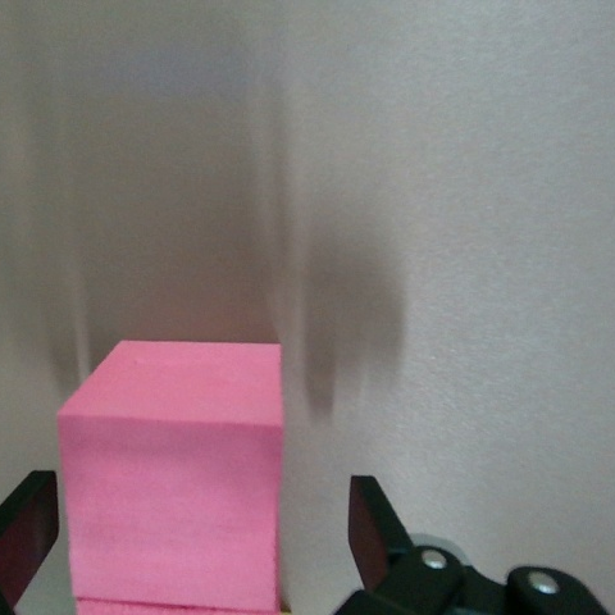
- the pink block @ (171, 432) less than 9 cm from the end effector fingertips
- yes
